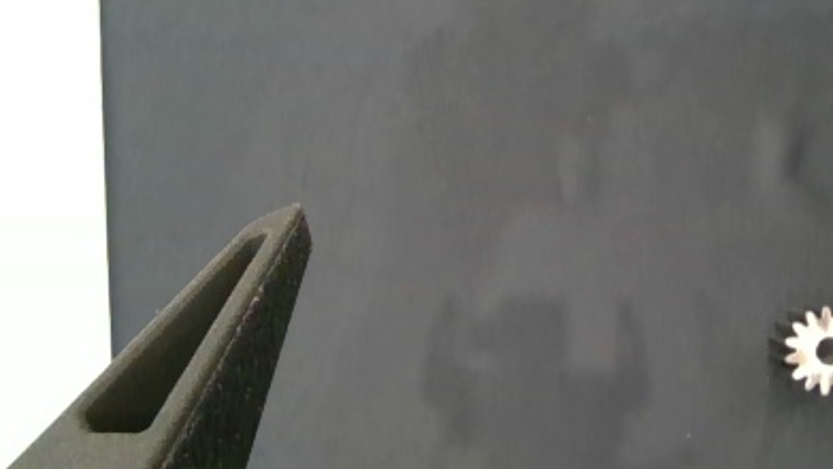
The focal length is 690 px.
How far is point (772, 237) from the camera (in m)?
0.43
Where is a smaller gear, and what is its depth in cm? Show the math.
Pixel: (831, 352)
Opposite edges: (828, 308), (828, 393)
Size in the image = 393 - 308 = 85 px
Physical size ≈ 5.0 cm
Distance from the camera = focal length × physical size / size in the image = 690 × 5.0 / 85 = 40.6 cm
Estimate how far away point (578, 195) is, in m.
0.43
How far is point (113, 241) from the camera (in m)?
0.43
